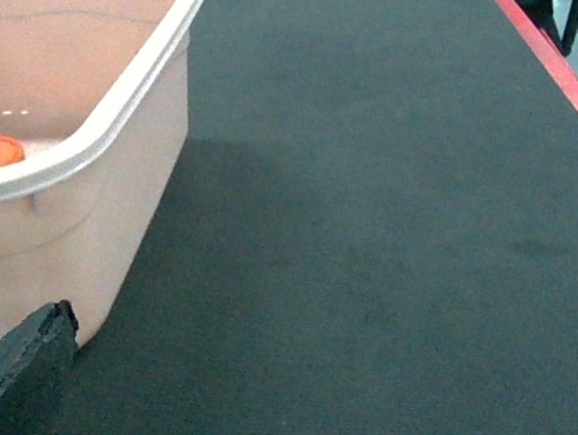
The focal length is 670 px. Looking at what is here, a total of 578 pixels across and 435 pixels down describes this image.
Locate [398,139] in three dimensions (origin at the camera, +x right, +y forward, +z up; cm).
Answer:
(10.0, 61.1, 7.2)

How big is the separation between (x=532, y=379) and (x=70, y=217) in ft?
0.865

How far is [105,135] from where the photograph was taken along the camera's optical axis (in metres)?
0.297

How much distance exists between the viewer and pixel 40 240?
0.304m

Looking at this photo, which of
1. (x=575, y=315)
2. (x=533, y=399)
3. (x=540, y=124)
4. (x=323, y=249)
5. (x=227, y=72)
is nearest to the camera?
(x=533, y=399)

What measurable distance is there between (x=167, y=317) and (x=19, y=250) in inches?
5.13

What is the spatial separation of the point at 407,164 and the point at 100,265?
0.993 ft

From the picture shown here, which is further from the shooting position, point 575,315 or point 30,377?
point 575,315

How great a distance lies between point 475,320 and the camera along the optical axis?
0.417 meters

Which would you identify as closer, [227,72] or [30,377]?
[30,377]

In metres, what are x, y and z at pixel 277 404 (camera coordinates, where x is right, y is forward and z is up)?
(-0.006, 0.364, -0.099)

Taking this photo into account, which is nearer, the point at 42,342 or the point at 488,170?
the point at 42,342

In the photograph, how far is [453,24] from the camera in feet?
2.871

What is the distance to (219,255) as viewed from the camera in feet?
1.519

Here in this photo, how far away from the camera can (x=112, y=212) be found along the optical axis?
364mm

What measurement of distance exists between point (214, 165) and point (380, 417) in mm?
275

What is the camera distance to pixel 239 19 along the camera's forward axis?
87.7 centimetres

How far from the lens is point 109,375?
1.236 feet

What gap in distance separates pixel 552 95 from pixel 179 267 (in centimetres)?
45.4

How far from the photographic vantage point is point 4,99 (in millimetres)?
570

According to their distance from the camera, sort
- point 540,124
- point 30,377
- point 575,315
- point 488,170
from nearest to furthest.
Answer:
1. point 30,377
2. point 575,315
3. point 488,170
4. point 540,124

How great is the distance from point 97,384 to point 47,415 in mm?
297

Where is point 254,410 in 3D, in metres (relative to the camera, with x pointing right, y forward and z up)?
(-0.019, 0.361, -0.102)
